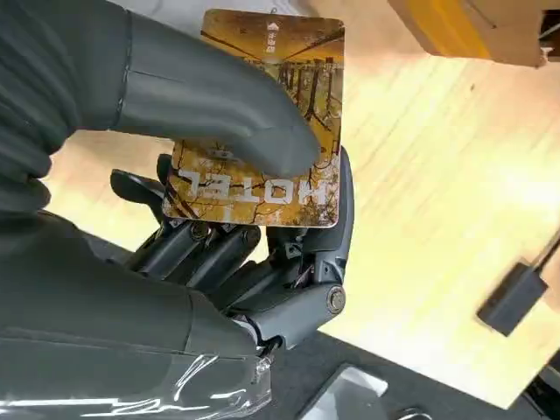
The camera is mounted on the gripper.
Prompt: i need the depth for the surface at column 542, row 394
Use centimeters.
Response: 181.6 centimeters

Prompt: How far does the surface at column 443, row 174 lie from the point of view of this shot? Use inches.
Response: 11.3 inches

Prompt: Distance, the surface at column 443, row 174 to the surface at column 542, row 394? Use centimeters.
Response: 218.9 centimeters

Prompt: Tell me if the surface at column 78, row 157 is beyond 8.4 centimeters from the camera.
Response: Yep

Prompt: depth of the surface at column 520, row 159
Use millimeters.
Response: 308 millimeters

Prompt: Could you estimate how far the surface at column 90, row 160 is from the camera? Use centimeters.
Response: 21.0 centimeters

